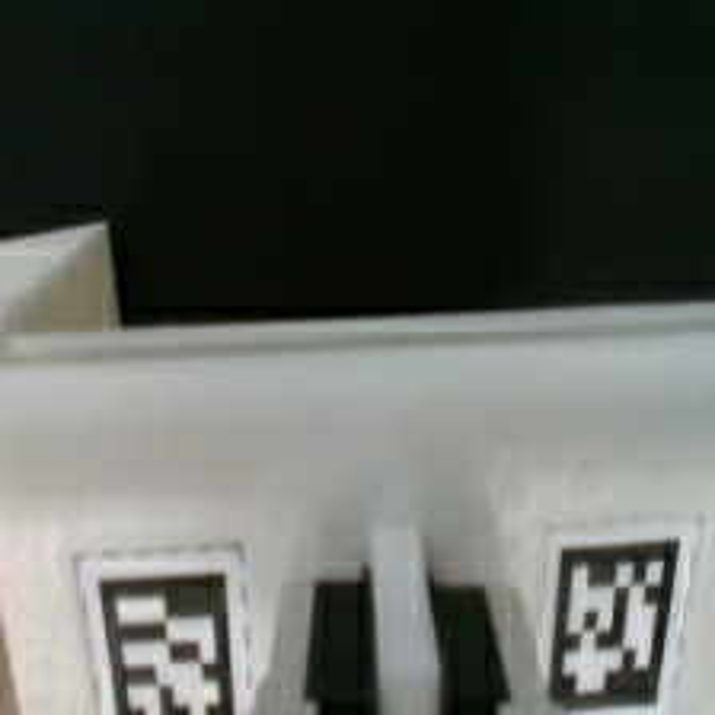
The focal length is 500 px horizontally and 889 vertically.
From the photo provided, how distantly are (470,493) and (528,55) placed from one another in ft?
0.220

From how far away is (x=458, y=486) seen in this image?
0.111 m

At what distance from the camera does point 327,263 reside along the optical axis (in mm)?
133

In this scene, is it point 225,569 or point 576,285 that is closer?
point 225,569

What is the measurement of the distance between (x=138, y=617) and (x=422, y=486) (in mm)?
66

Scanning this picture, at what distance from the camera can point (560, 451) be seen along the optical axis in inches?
4.34

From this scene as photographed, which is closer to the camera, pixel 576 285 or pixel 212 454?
pixel 212 454

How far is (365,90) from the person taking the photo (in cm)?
12.8

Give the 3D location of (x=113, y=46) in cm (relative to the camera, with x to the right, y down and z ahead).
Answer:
(-5.8, -4.0, 11.9)

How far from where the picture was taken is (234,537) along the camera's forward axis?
11.1cm

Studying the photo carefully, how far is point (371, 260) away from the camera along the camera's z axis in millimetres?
135

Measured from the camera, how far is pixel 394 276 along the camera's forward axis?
136 mm

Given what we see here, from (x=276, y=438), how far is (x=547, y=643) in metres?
0.070

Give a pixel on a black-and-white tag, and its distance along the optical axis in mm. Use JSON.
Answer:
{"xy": [161, 639], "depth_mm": 116}

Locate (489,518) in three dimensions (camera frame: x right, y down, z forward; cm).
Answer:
(2.9, 2.1, 11.3)

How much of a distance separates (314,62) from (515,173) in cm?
5.6

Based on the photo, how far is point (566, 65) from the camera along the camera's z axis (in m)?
0.134
